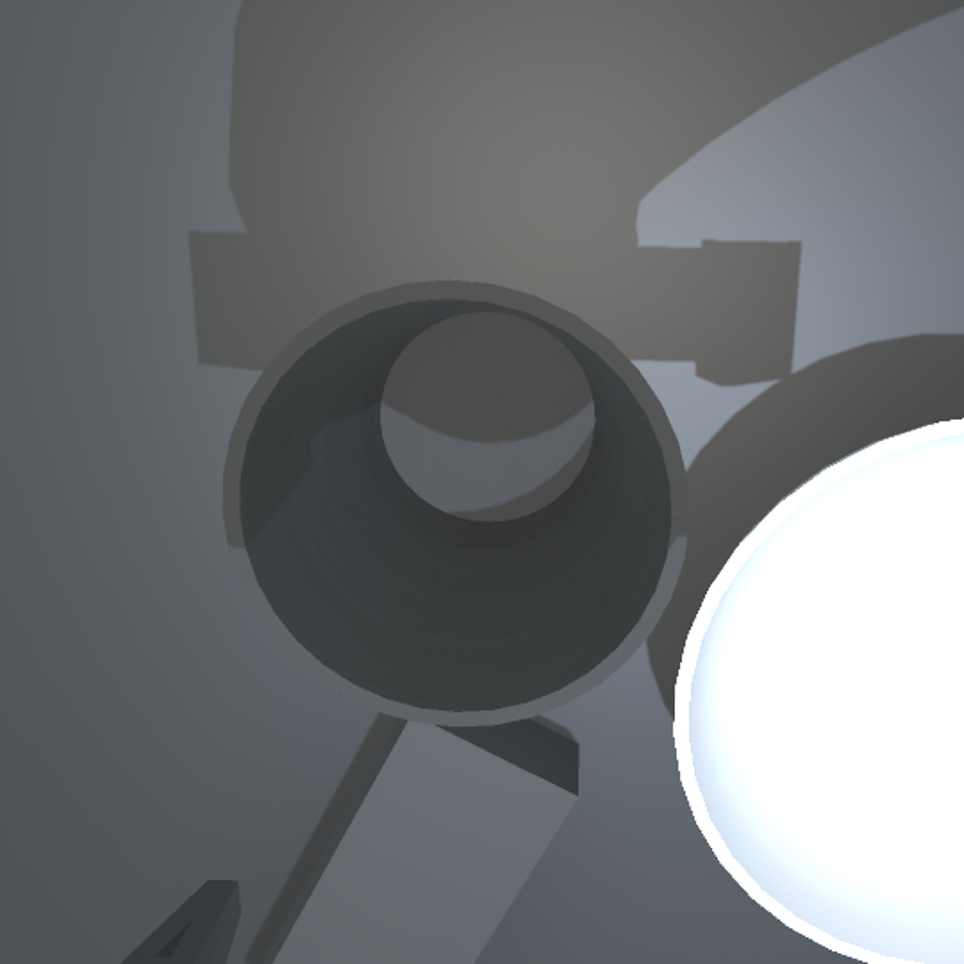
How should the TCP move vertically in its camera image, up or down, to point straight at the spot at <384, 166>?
up
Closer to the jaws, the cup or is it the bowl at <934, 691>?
cup
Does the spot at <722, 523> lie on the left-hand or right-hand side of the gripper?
right
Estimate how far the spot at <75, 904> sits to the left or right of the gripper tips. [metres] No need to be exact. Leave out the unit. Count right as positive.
-0.14
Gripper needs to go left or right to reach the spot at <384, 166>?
left
